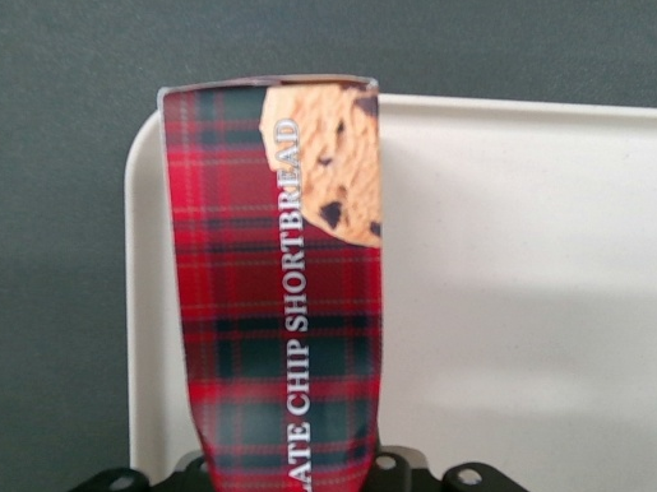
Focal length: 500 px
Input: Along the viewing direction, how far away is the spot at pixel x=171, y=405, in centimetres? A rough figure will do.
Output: 20 cm
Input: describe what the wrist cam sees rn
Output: A tartan shortbread box with a cookie picture on it is at the gripper, in front of an off-white tray. The tray sits on a dark grey surface, and black gripper parts show along the bottom edge.
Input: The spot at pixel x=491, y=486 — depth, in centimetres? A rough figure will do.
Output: 10 cm
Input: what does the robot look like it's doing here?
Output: It seems to be picking up or placing a package over the tray with the gripper.
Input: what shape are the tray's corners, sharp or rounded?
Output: The visible tray corner is rounded.
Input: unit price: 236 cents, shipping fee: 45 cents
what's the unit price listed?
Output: The unit price is 236 cents.
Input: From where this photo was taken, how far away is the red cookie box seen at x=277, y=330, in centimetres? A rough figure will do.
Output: 10 cm
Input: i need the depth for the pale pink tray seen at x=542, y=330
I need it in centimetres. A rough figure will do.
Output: 19 cm
